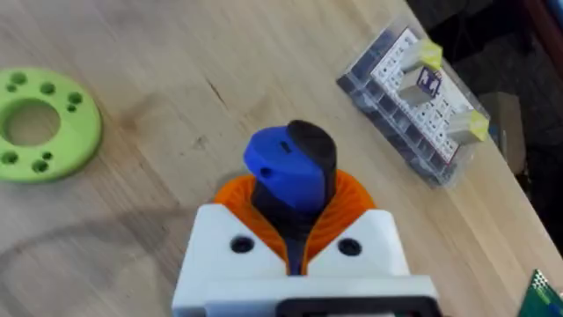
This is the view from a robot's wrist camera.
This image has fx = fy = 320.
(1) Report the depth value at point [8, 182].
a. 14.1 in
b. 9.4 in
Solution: b
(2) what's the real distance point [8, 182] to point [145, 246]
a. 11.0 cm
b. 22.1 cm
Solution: a
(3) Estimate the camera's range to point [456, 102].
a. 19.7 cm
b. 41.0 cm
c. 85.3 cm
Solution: b
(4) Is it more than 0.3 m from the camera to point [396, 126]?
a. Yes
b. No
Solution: a
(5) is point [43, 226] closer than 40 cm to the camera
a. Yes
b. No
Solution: a
